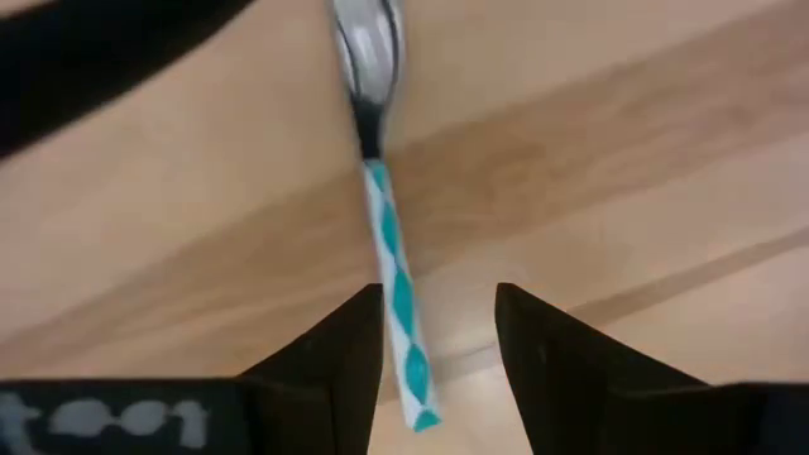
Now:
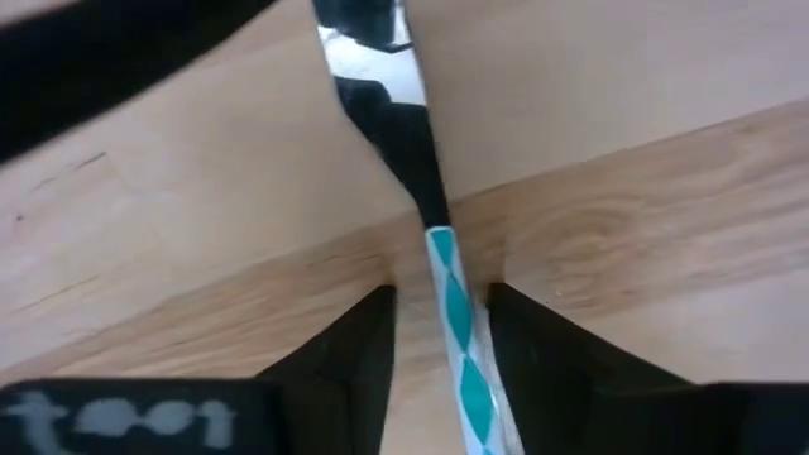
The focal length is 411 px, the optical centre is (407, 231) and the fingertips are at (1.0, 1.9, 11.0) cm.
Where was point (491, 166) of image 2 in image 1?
[444, 105]
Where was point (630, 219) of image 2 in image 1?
[546, 148]
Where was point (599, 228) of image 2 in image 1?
[525, 156]
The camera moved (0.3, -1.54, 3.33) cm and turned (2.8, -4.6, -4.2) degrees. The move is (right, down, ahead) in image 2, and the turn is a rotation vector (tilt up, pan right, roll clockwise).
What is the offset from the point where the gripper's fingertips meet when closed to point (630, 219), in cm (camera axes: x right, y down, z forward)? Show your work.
In image 1: (546, 148)
Lens distortion: small
With the camera's turn undone = (546, 148) rotated by (-2.8, 4.6, 4.2) degrees = (588, 178)
Shift in x = 588 - 630 = -42 px
Pixels from centre = 588 - 407 = 181 px
Depth = (focal length * move right - pixels from centre * move ahead) / shift = (411 * 0.3 - 181 * 3.33) / (-42) = (123.3 - 602.73) / (-42) = -479.43 / (-42) = 11.4 cm
Right of the camera = (x - centre x) * depth / focal length = (630 - 407) * 11.4 / 411 = 6.2 cm
Down from the camera = (y - centre y) * depth / focal length = (219 - 231) * 11.4 / 411 = -0.3 cm
Offset = (right, down, depth) - fingertips = (6.2, -0.3, 11.4) - (1.0, 1.9, 11.0) = (5.2, -2.2, 0.4) cm
Would the fingertips close on that exact spot? no
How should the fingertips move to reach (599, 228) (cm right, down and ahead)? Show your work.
In image 1: (525, 156)
Lens distortion: small
With the camera's turn undone = (525, 156) rotated by (-2.8, 4.6, 4.2) degrees = (565, 185)
Shift in y = 185 - 228 = -43 px
Pixels from centre = 185 - 231 = -46 px
Depth = (focal length * move down - pixels from centre * move ahead) / shift = (411 * (-1.54) - (-46) * 3.33) / (-43) = (-632.94 - (-153.18)) / (-43) = -479.76 / (-43) = 11.2 cm
Right of the camera = (x - centre x) * depth / focal length = (599 - 407) * 11.2 / 411 = 5.2 cm
Down from the camera = (y - centre y) * depth / focal length = (228 - 231) * 11.2 / 411 = -0.1 cm
Offset = (right, down, depth) - fingertips = (5.2, -0.1, 11.2) - (1.0, 1.9, 11.0) = (4.2, -2.0, 0.2) cm
Would the fingertips close on that exact spot? maybe
